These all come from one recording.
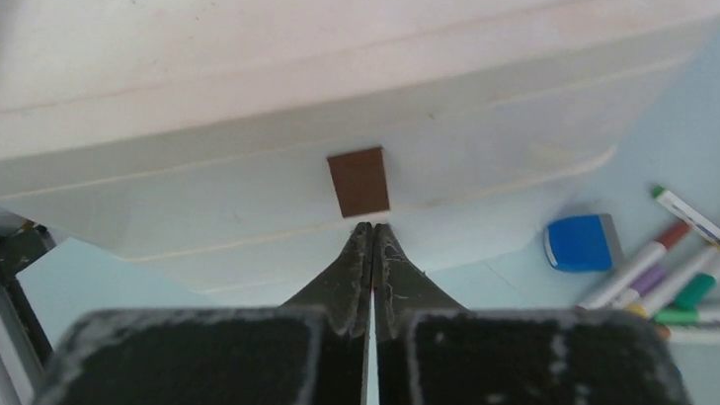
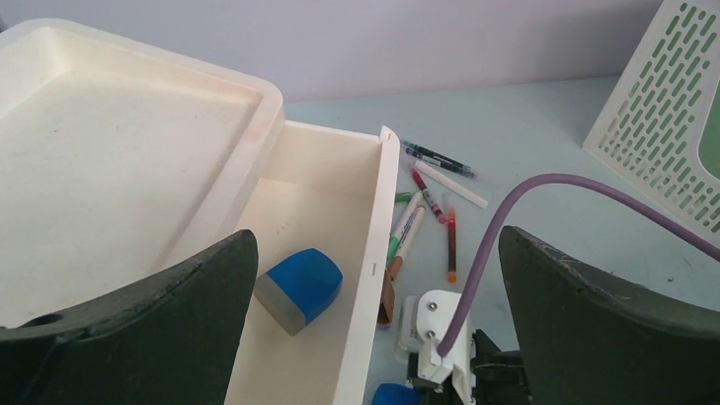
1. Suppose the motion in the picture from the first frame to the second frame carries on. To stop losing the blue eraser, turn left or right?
left
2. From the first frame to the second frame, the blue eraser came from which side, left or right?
right
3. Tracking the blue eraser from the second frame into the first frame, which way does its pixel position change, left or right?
right
